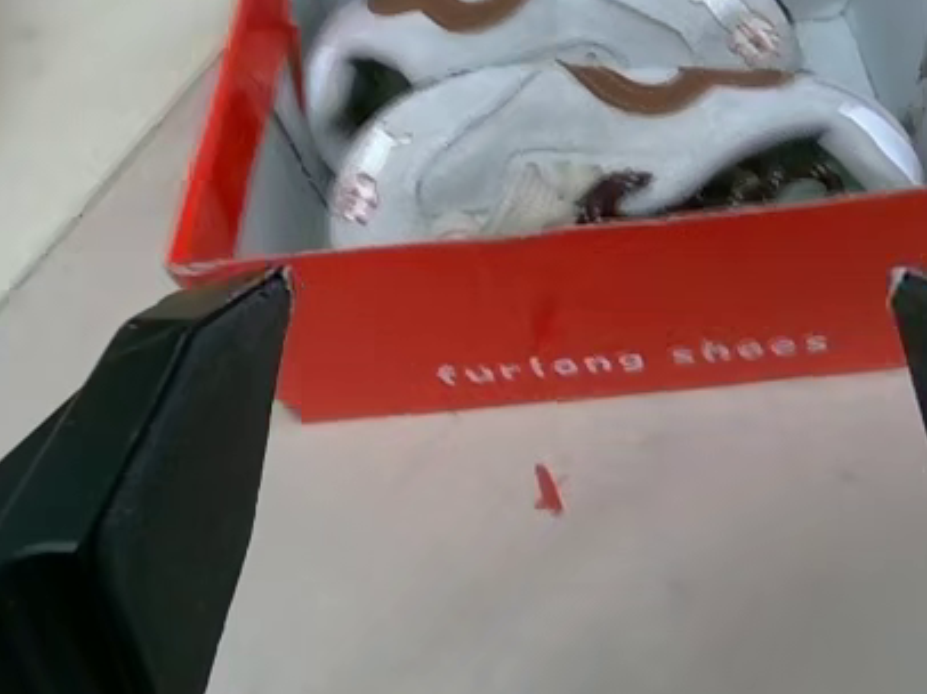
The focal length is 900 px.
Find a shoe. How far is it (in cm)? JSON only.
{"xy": [498, 151], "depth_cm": 24.2}
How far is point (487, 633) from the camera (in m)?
0.22
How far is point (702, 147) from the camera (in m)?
0.23
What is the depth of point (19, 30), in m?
0.41
